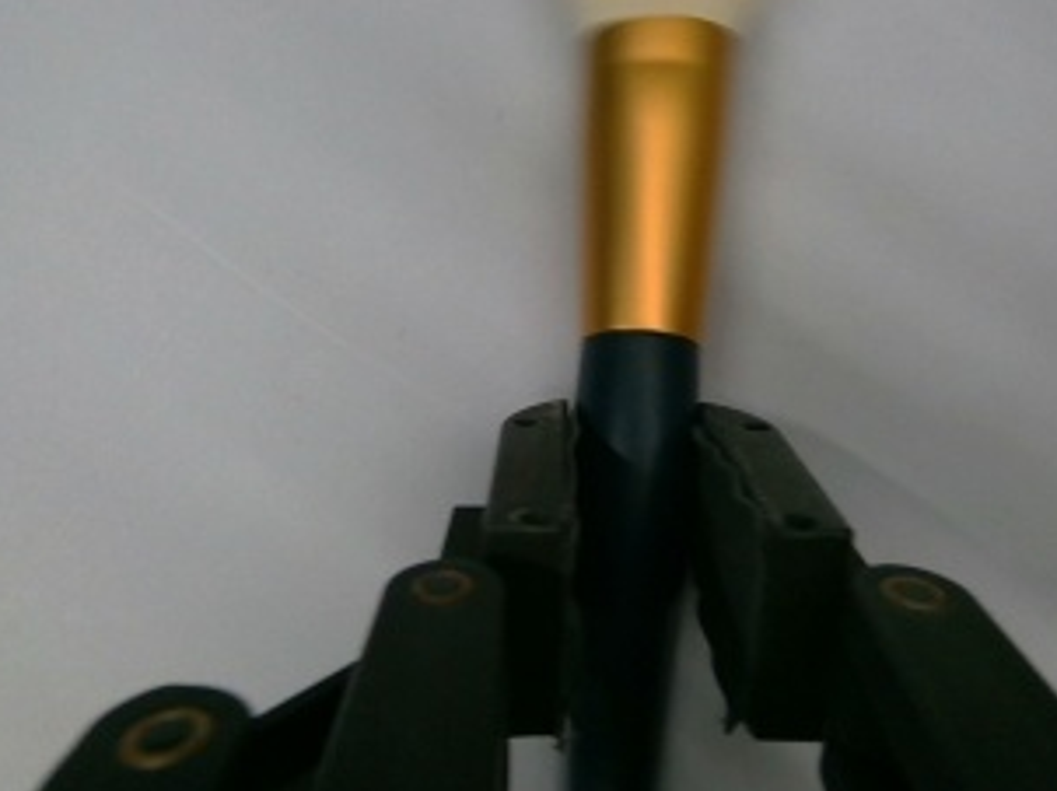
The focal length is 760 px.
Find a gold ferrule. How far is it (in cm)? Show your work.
Location: (656, 106)
Endpoints: (589, 173), (715, 180)
Span in pixels = sqrt((715 - 589)^2 + (180 - 173)^2) = 126 px
True span ≈ 1.5 cm
Depth = focal length * true span / span in pixels = 760 * 1.5 / 126 = 9.0 cm
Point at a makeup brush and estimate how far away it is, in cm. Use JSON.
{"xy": [663, 33], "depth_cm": 8.9}
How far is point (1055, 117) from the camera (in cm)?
12.0
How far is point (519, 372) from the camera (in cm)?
11.6
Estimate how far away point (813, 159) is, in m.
0.12
